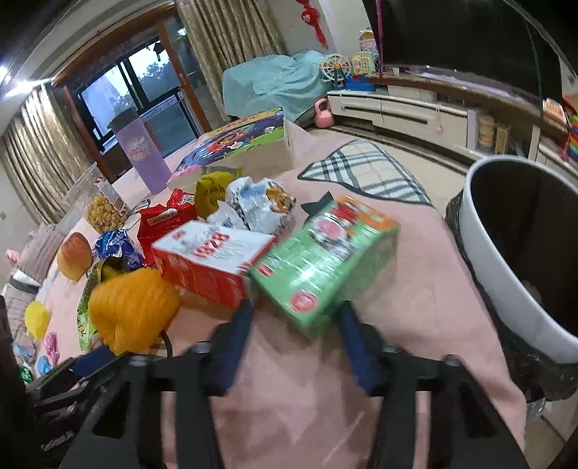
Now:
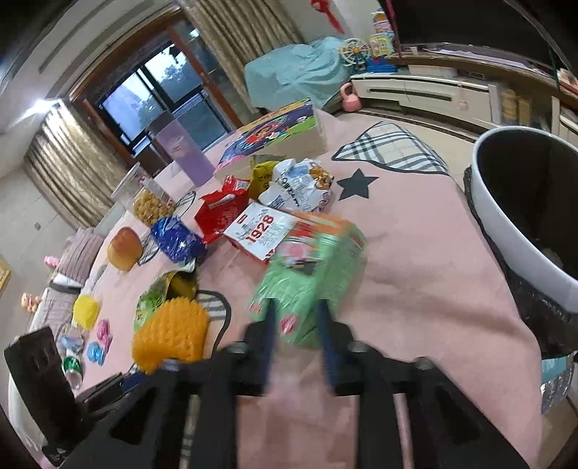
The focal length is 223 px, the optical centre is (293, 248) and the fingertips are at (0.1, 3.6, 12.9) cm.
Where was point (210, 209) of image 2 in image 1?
[150, 225]
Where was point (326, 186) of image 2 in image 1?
[284, 209]
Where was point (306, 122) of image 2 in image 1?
[273, 133]
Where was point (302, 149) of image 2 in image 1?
[265, 163]
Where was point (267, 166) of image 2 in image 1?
[213, 177]
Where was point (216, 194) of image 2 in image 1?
[158, 208]
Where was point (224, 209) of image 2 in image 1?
[169, 226]
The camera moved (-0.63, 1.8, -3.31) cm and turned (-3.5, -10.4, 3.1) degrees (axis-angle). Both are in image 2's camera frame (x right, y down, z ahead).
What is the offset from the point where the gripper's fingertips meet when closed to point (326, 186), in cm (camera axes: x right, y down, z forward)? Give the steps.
Same point in image 1: (284, 209)
Lens distortion: small
Without the rotation = (284, 209) rotated by (3.5, 10.4, -3.1) degrees = (322, 194)
Disparity in y = 194 - 186 = 8 px, too small to triangulate
Depth ~ 20.4 cm
Right of the camera ~ 3.0 cm
Down from the camera ~ -5.9 cm
From the fingertips = (right, down, depth) - fingertips = (3.0, -5.9, 20.4) - (0.1, 3.6, 12.9) = (2.9, -9.5, 7.5) cm
Would the fingertips close on that exact spot? no
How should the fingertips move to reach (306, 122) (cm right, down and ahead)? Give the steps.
Same point in image 1: (273, 133)
Lens distortion: too large to triangulate
Depth ~ 28.5 cm
Right of the camera ~ 1.8 cm
Down from the camera ~ -18.1 cm
From the fingertips = (right, down, depth) - fingertips = (1.8, -18.1, 28.5) - (0.1, 3.6, 12.9) = (1.7, -21.7, 15.6) cm
Would the fingertips close on that exact spot? no
